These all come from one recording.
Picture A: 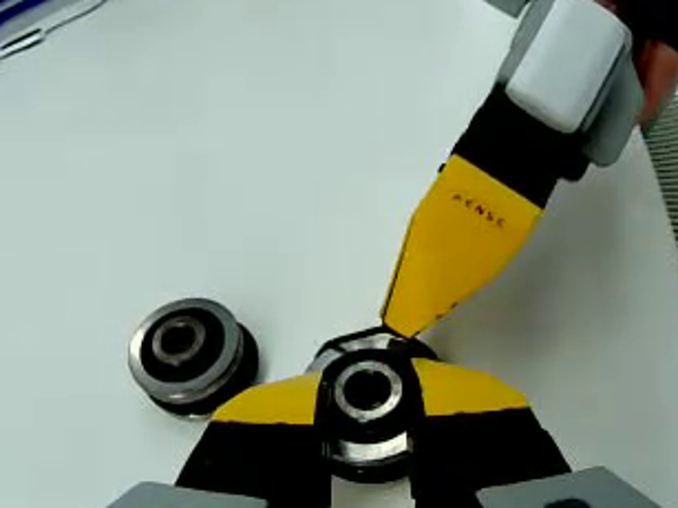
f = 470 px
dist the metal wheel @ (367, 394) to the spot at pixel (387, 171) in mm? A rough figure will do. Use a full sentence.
A straight line from the metal wheel @ (367, 394) to the spot at pixel (387, 171) would be 130 millimetres long.

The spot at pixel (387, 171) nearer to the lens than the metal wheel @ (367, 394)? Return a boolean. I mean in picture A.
false

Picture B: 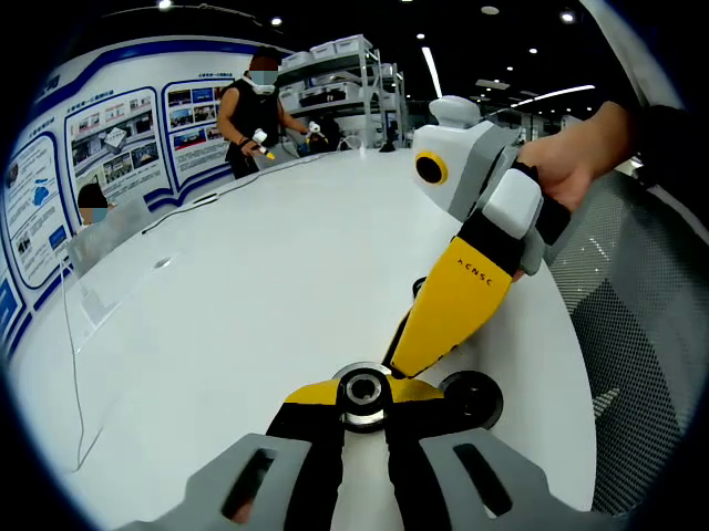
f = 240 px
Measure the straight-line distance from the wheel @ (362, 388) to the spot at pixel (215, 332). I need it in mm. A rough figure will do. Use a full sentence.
Going straight from the wheel @ (362, 388) to the spot at pixel (215, 332) covers 153 millimetres.

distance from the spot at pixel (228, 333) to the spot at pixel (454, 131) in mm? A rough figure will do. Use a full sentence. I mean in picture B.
The vector from the spot at pixel (228, 333) to the spot at pixel (454, 131) has a length of 244 millimetres.

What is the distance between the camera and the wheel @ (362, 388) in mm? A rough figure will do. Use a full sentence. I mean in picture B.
The distance between the lens and the wheel @ (362, 388) is 118 millimetres.

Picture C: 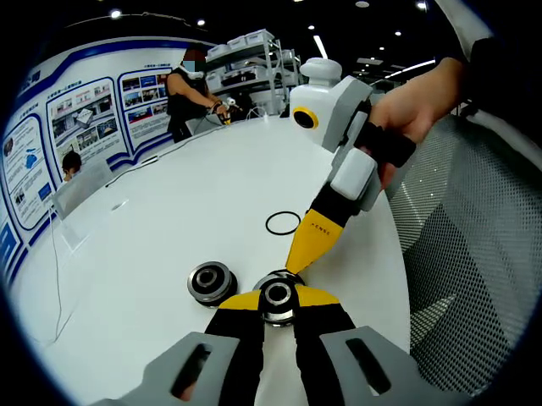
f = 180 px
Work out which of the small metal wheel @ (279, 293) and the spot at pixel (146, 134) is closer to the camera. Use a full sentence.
Weighing the small metal wheel @ (279, 293) against the spot at pixel (146, 134) for camera distance, the nearer is the small metal wheel @ (279, 293).

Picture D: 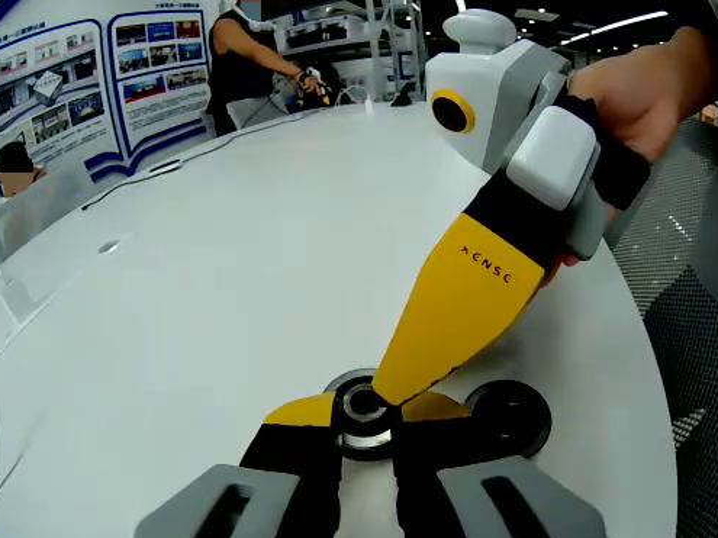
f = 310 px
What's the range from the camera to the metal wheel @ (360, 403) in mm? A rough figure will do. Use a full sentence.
In camera coordinates, the metal wheel @ (360, 403) has a depth of 122 millimetres.

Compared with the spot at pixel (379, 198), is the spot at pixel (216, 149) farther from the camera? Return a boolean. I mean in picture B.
true

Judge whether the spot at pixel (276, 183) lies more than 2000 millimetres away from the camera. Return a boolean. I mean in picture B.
false

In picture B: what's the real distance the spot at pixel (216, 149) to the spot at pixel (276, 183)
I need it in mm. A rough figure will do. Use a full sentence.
Measured point to point, the spot at pixel (216, 149) and the spot at pixel (276, 183) are 1815 millimetres apart.

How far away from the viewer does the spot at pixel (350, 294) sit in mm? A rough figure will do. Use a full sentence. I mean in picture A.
Measured from the camera, the spot at pixel (350, 294) is 180 millimetres away.

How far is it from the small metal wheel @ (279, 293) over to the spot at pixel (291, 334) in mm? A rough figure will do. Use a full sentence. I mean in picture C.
The vector from the small metal wheel @ (279, 293) to the spot at pixel (291, 334) has a length of 35 millimetres.

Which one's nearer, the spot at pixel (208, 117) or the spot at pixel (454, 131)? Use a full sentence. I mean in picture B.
The spot at pixel (208, 117) and the spot at pixel (454, 131) differ in depth, and the closer of them is the spot at pixel (454, 131).

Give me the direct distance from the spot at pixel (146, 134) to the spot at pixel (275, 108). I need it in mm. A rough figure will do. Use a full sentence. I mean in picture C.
Taking depth into account, the spot at pixel (146, 134) and the spot at pixel (275, 108) are 1765 millimetres apart.

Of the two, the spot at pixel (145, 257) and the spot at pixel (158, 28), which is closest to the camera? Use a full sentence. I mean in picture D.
Out of the spot at pixel (145, 257) and the spot at pixel (158, 28), closest to the camera is the spot at pixel (145, 257).

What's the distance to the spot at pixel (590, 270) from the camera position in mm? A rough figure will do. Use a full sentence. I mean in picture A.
The camera depth at the spot at pixel (590, 270) is 165 millimetres.

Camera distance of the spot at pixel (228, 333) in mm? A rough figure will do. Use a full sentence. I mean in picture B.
The spot at pixel (228, 333) sits 185 millimetres from the camera.

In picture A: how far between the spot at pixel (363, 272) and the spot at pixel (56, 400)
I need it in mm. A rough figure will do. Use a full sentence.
A straight line from the spot at pixel (363, 272) to the spot at pixel (56, 400) would be 137 millimetres long.

